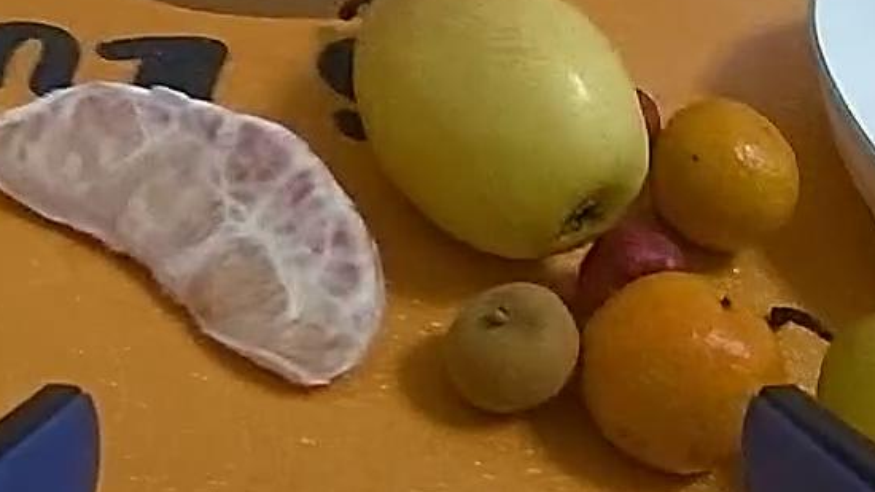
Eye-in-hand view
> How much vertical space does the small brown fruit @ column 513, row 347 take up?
2.5 cm
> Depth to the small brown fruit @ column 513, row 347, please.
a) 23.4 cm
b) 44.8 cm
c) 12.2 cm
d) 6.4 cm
a)
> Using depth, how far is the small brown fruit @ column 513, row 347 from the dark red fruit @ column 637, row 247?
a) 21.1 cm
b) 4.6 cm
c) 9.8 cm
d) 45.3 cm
b)
